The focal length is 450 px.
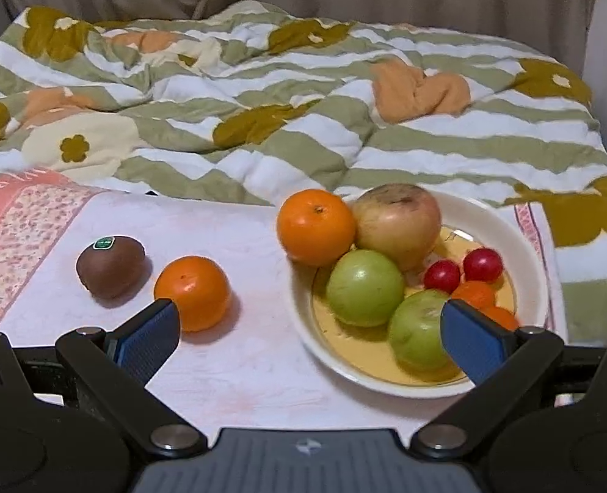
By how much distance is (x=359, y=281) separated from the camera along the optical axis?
30.8 centimetres

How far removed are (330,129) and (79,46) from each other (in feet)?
2.506

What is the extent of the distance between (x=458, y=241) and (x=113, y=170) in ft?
2.216

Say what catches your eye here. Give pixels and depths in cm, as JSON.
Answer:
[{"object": "kiwi", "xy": [112, 275], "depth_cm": 35.7}, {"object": "orange", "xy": [192, 293], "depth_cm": 32.3}, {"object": "plate", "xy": [529, 277], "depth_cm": 32.8}]

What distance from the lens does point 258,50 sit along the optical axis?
3.664ft

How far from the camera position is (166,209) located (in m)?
0.452

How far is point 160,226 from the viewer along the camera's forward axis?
0.433m

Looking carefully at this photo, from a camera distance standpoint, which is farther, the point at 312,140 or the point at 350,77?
the point at 350,77

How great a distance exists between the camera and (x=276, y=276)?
1.256 feet

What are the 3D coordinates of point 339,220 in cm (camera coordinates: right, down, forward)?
(2.5, -1.9, 32.2)

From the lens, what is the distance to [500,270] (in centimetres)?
33.6

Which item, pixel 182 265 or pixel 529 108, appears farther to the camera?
pixel 529 108

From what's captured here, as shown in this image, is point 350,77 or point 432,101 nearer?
point 432,101

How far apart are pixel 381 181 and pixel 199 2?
3.218 feet

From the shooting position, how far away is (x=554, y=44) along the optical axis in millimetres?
1209

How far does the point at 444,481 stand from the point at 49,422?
0.056 metres

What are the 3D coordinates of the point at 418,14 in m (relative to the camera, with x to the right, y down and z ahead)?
(0.367, -0.723, 1.276)

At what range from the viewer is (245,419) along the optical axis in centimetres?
29.7
